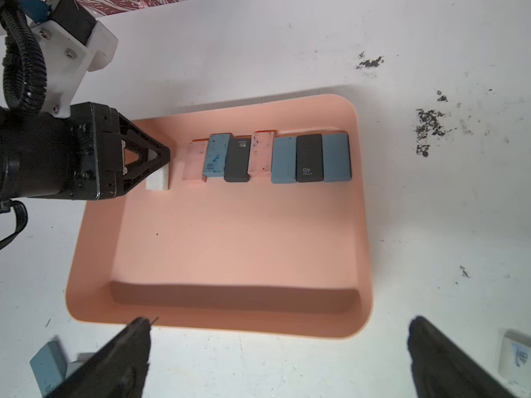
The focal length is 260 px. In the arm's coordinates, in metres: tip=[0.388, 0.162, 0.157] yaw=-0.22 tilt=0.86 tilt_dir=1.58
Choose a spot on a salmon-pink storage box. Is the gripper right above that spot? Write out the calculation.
Salmon-pink storage box: at (231, 242)
Going straight down, the gripper lands at: (321, 309)
Gap right in the image ≈ -0.085 m
Gap up in the image ≈ 0.055 m
Image right, in the arm's axes = (cos(yaw), sin(yaw)) = (cos(-0.22), sin(-0.22)) = (0.976, -0.218)
Image up, in the arm's axes = (-sin(yaw), cos(yaw)) = (0.218, 0.976)
Move = gap right × image right + gap up × image up = -0.085 × (0.976, -0.218) + 0.055 × (0.218, 0.976) = (-0.071, 0.072) m
Target = tip + move = (0.388, 0.162) + (-0.071, 0.072) = (0.317, 0.234) m
Distance to move = √((-0.071)² + 0.072²) = 0.101 m
Lined up (within 0.02 m)? 0.101 ≥ 0.02, so no
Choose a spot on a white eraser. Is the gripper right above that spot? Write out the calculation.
White eraser: at (157, 183)
Going straight down, the gripper lands at: (321, 309)
Gap right in the image ≈ -0.174 m
Gap up in the image ≈ 0.116 m
Image right, in the arm's axes = (cos(yaw), sin(yaw)) = (cos(-0.22), sin(-0.22)) = (0.976, -0.218)
Image up, in the arm's axes = (-sin(yaw), cos(yaw)) = (0.218, 0.976)
Move = gap right × image right + gap up × image up = -0.174 × (0.976, -0.218) + 0.116 × (0.218, 0.976) = (-0.145, 0.151) m
Target = tip + move = (0.388, 0.162) + (-0.145, 0.151) = (0.243, 0.313) m
Distance to move = √((-0.145)² + 0.151²) = 0.209 m
Lined up (within 0.02 m)? 0.209 ≥ 0.02, so no
